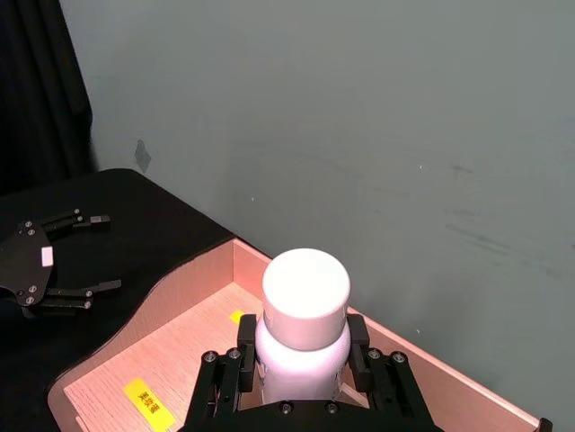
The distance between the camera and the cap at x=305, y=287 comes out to 131 millimetres.
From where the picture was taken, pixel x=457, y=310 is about 380 millimetres away.
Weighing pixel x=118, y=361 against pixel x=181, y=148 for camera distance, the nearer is pixel x=118, y=361.
